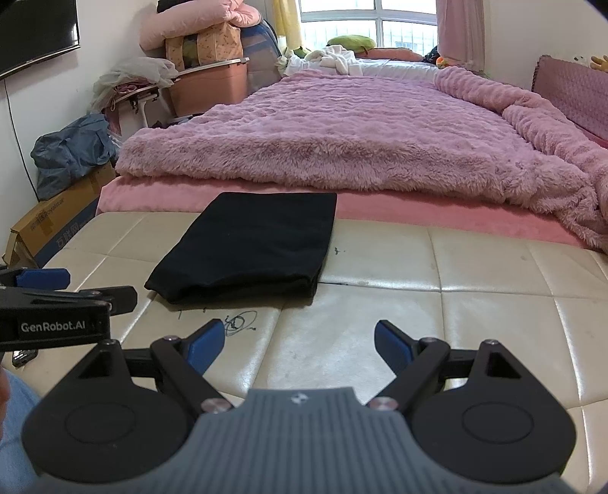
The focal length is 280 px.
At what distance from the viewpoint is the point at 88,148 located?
3.348 ft

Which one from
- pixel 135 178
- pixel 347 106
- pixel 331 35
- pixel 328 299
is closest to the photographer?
pixel 328 299

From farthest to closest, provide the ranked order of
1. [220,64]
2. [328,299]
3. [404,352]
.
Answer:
[220,64]
[328,299]
[404,352]

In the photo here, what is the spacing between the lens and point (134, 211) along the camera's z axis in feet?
1.98

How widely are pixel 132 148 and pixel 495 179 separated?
2.804ft

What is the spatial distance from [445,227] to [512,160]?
10.08 inches

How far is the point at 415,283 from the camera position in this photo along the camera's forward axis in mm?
357

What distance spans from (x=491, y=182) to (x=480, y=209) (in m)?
0.06

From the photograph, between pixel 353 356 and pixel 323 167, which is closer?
pixel 353 356

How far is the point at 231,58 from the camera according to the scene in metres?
1.54

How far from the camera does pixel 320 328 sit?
321 millimetres

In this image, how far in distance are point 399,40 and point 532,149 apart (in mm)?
2252

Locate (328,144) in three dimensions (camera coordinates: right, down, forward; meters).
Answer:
(0.048, -0.214, 0.512)

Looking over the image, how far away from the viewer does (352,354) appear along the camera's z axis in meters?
0.29

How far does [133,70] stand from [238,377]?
162.8 cm

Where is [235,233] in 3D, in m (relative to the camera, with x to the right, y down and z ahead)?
(-0.104, -0.035, 0.426)

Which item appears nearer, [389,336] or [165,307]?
[389,336]

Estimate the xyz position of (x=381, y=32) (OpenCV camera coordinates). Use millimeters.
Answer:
(759, -2164, 2029)

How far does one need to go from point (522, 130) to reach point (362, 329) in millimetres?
1029

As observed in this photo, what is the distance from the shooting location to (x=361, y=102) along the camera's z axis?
101.3cm

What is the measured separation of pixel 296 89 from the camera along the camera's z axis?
1396 mm

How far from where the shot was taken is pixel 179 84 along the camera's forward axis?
1.60 metres

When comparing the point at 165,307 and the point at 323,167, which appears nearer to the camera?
the point at 165,307
